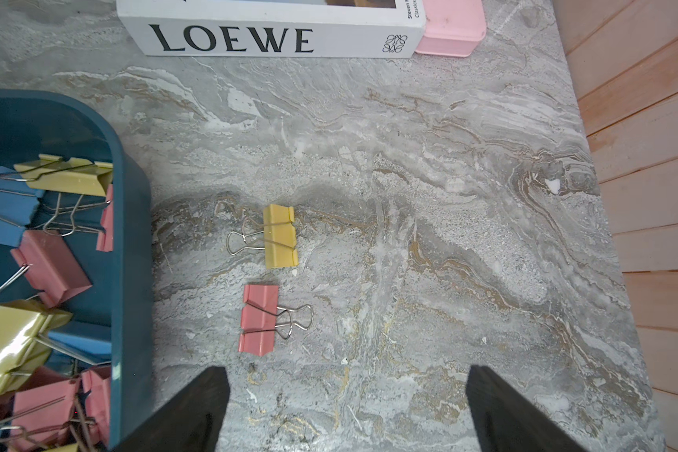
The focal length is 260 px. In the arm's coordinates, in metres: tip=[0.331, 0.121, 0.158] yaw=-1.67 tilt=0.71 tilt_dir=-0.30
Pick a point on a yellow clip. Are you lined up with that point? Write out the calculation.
Yellow clip: pixel (280, 235)
Going straight down, the gripper lands at: (323, 328)
Error right in the image ≈ -0.041 m
Error up in the image ≈ 0.075 m
Image right, in the arm's axes = (cos(yaw), sin(yaw)) = (cos(-1.67), sin(-1.67)) = (-0.099, -0.995)
Image up, in the arm's axes = (-sin(yaw), cos(yaw)) = (0.995, -0.099)
Move = error right · image right + error up · image up = -0.041 · (-0.099, -0.995) + 0.075 · (0.995, -0.099) = (0.079, 0.033) m
Goal = tip + move = (0.331, 0.121) + (0.079, 0.033) = (0.410, 0.154) m
Length of the move = √(0.079² + 0.033²) = 0.086 m
Lined up (within 0.02 m)? 0.086 ≥ 0.02, so no
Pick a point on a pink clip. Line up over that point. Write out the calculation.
Pink clip: pixel (258, 318)
Going straight down, the gripper lands at: (323, 328)
Error right in the image ≈ -0.053 m
Error up in the image ≈ 0.011 m
Image right, in the arm's axes = (cos(yaw), sin(yaw)) = (cos(-1.67), sin(-1.67)) = (-0.099, -0.995)
Image up, in the arm's axes = (-sin(yaw), cos(yaw)) = (0.995, -0.099)
Move = error right · image right + error up · image up = -0.053 · (-0.099, -0.995) + 0.011 · (0.995, -0.099) = (0.016, 0.052) m
Goal = tip + move = (0.331, 0.121) + (0.016, 0.052) = (0.347, 0.173) m
Length of the move = √(0.016² + 0.052²) = 0.054 m
Already lined up (within 0.02 m)? 0.054 ≥ 0.02, so no
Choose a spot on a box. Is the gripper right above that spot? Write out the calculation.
Box: pixel (130, 242)
Going straight down, the gripper lands at: (323, 328)
Error right in the image ≈ -0.135 m
Error up in the image ≈ 0.059 m
Image right, in the arm's axes = (cos(yaw), sin(yaw)) = (cos(-1.67), sin(-1.67)) = (-0.099, -0.995)
Image up, in the arm's axes = (-sin(yaw), cos(yaw)) = (0.995, -0.099)
Move = error right · image right + error up · image up = -0.135 · (-0.099, -0.995) + 0.059 · (0.995, -0.099) = (0.072, 0.128) m
Goal = tip + move = (0.331, 0.121) + (0.072, 0.128) = (0.403, 0.249) m
Length of the move = √(0.072² + 0.128²) = 0.147 m
Lined up (within 0.02 m)? 0.147 ≥ 0.02, so no
